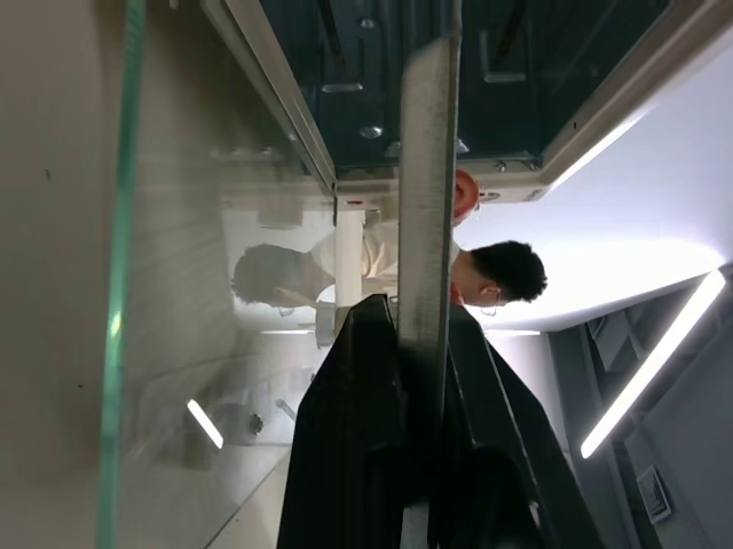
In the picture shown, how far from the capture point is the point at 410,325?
0.220ft

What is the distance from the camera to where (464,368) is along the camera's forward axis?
6.4 cm

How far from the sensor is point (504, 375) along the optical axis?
0.216ft

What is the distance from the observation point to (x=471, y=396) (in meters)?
0.061

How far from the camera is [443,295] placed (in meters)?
0.062

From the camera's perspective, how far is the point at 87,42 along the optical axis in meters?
0.114

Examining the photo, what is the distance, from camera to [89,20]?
0.375ft

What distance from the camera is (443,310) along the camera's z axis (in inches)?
2.45

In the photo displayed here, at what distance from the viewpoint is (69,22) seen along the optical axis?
10.9cm
